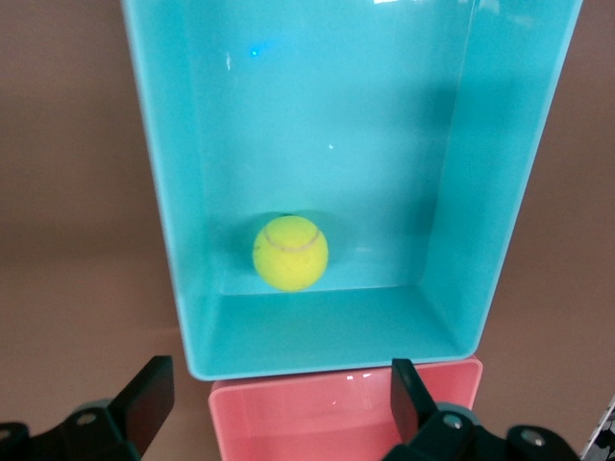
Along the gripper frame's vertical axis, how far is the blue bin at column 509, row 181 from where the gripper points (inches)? 3.3 in up
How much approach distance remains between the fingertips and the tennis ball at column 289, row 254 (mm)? 133 mm
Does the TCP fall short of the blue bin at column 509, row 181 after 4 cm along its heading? yes
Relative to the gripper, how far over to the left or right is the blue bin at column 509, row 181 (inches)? 5.9 in to the right
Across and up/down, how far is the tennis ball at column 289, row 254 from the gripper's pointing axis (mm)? 4 mm to the left, 27 mm up
